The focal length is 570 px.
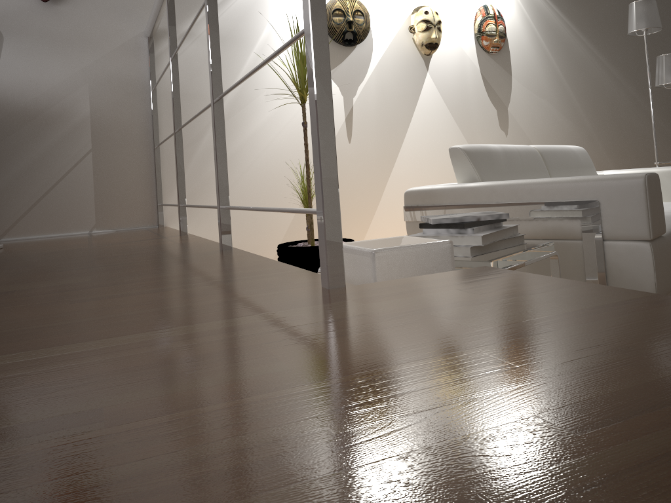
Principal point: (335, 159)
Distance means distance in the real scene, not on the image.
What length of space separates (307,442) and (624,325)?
368 millimetres

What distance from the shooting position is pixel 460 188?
84.3 inches

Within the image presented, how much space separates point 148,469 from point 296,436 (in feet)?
0.30

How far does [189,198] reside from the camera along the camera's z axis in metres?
3.05

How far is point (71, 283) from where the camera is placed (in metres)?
1.13

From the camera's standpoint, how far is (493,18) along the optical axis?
3866 millimetres

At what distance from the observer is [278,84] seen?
10.8 ft

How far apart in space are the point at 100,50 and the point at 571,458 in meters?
3.02

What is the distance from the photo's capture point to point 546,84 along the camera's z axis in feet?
13.4

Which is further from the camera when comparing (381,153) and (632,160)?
(632,160)

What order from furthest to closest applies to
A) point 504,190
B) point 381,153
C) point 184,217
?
point 381,153 → point 184,217 → point 504,190

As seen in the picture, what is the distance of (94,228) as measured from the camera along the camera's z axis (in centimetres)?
286

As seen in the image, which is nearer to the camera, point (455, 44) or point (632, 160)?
point (455, 44)

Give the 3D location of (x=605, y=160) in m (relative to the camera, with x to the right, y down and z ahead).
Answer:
(2.01, 0.00, 4.27)

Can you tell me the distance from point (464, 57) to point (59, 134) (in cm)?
250

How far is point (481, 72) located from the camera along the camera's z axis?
387 centimetres

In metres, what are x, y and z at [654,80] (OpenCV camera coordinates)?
(2.52, -0.63, 4.54)

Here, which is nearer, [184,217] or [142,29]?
[184,217]

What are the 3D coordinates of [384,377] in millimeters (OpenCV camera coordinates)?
(40, 177, 466)

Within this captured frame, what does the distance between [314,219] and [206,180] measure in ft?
2.18

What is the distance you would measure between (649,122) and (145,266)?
4.32 meters

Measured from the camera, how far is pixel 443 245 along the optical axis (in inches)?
46.3

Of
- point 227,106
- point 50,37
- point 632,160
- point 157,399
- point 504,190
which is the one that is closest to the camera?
point 157,399
